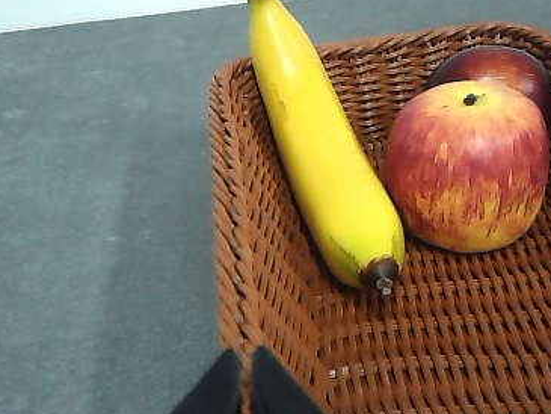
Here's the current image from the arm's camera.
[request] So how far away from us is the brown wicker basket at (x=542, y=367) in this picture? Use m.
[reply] About 0.253m.
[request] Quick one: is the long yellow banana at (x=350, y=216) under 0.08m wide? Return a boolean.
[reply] True
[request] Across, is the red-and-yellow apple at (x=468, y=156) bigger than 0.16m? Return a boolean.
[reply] False
